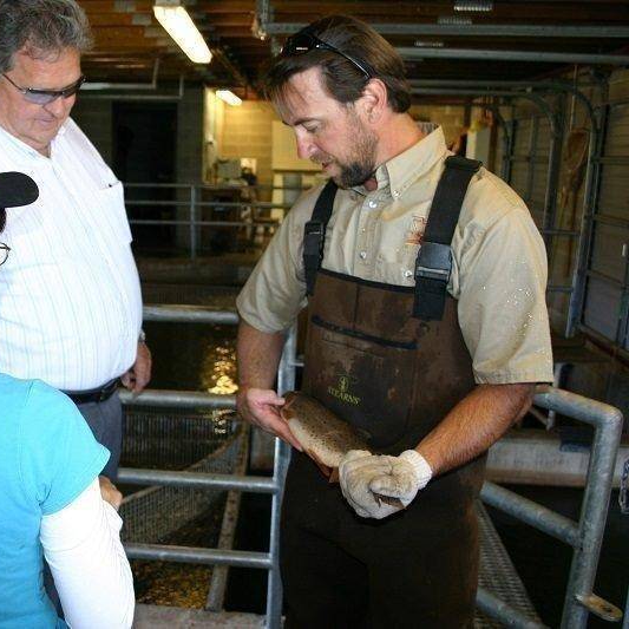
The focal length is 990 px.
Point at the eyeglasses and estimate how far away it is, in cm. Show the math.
Location: (319, 45)
Edge pixels: (287, 39), (373, 72)
Size in pixels = sqrt((373 - 287)^2 + (72 - 39)^2) = 92 px
Actual size: about 18.0 cm
Depth = focal length * actual size / size in pixels = 990 * 18.0 / 92 = 193.7 cm
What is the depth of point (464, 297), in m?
1.834
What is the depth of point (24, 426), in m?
1.360
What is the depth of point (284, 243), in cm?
212.5
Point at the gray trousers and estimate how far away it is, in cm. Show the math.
Location: (112, 441)
Edge pixels: (53, 604), (117, 392)
Size in pixels = sqrt((117 - 53)^2 + (604 - 392)^2) = 221 px
Actual size: about 49.5 cm
Depth = focal length * actual size / size in pixels = 990 * 49.5 / 221 = 221.7 cm
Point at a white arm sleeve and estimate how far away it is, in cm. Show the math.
Location: (89, 562)
Edge pixels: (74, 499), (104, 627)
Size in pixels = sqrt((104 - 74)^2 + (627 - 499)^2) = 131 px
Actual size: about 19.2 cm
Depth = focal length * actual size / size in pixels = 990 * 19.2 / 131 = 145.1 cm
